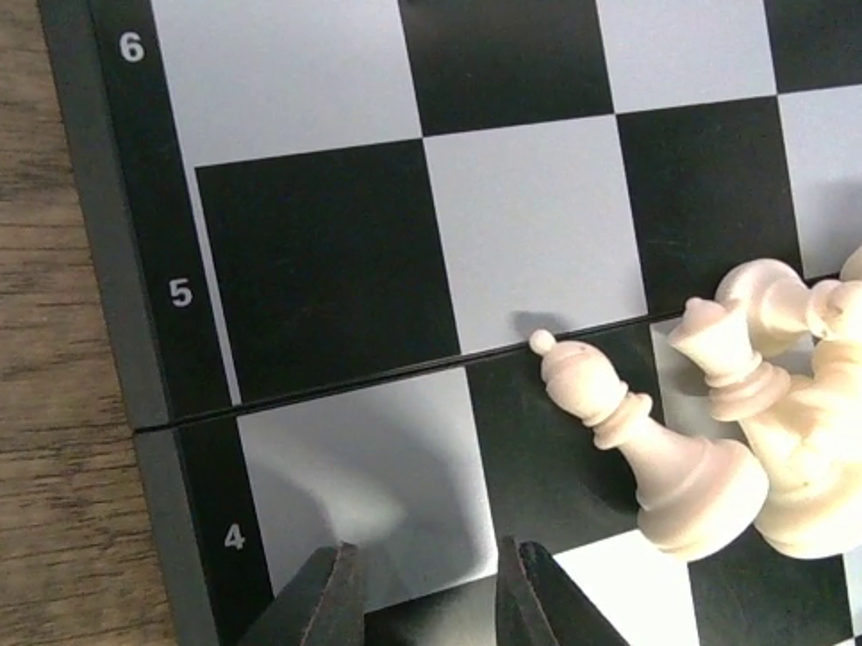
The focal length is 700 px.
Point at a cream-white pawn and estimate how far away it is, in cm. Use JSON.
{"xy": [702, 486], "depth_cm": 9.9}
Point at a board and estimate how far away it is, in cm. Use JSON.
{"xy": [389, 136], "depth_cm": 9.9}
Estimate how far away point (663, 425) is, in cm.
11.2
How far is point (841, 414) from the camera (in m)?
0.095
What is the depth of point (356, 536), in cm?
9.9
